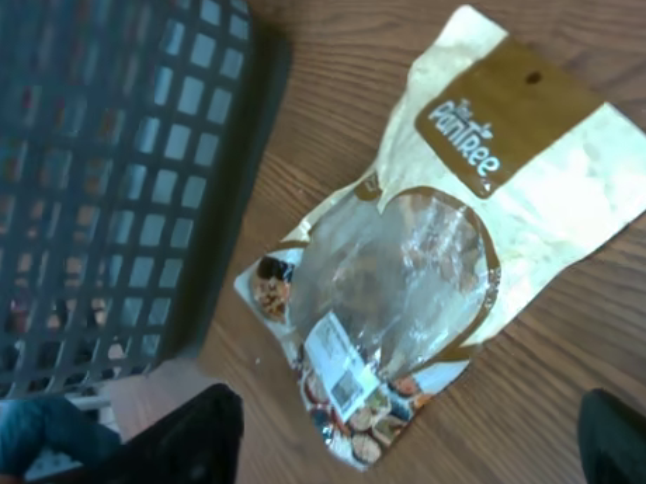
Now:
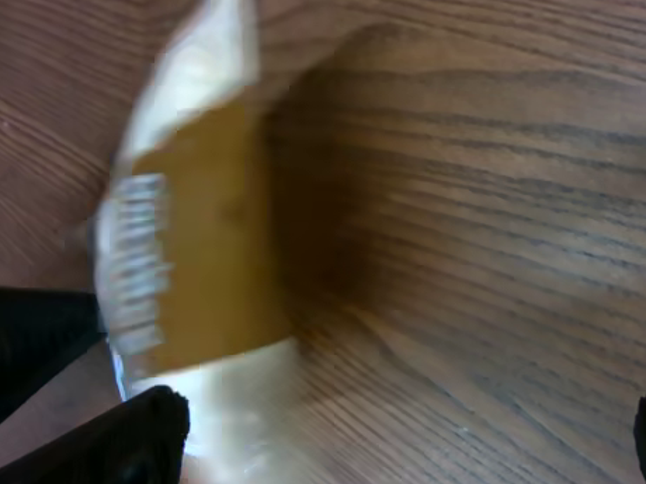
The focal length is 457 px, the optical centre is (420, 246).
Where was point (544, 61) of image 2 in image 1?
out of view
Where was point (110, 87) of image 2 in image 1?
hidden
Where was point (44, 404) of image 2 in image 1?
[295, 481]
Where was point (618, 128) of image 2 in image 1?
out of view
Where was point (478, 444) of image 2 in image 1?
out of view
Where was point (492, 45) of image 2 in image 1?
out of view
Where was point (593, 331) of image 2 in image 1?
out of view
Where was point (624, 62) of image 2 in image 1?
out of view
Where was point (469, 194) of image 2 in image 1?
out of view
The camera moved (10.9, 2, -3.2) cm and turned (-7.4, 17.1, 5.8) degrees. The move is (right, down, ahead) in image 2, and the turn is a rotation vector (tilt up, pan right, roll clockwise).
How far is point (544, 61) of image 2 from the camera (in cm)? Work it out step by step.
In image 1: out of view, so can't triangulate
Depth by eye ≈ 16.5 cm
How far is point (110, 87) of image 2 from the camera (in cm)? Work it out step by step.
In image 1: hidden, so can't triangulate
Depth by eye ≈ 27.8 cm
